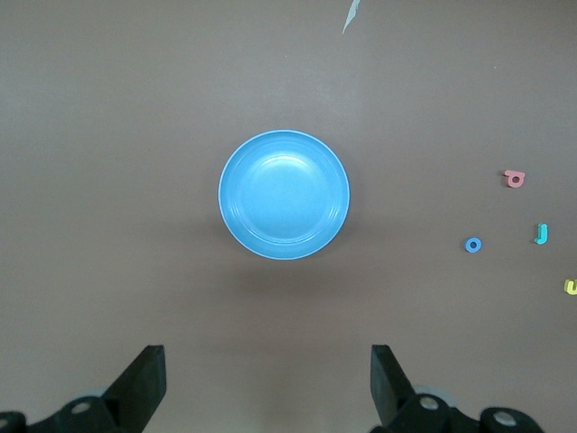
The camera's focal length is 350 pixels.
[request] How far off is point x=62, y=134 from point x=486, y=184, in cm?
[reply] 66.6 cm
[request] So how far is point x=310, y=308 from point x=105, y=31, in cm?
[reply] 53.0 cm
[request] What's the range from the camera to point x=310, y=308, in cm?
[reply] 58.6 cm
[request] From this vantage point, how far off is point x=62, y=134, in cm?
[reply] 53.7 cm
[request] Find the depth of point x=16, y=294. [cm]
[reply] 58.6 cm
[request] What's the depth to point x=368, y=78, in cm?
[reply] 51.9 cm
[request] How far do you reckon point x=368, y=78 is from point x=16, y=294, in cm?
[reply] 67.4 cm
